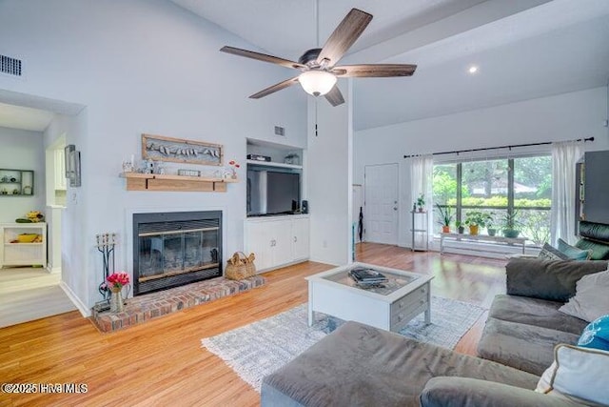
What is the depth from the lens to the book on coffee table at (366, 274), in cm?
257.6
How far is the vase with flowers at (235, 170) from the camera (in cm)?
420.3
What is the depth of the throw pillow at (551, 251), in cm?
246.7
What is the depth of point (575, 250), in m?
2.44
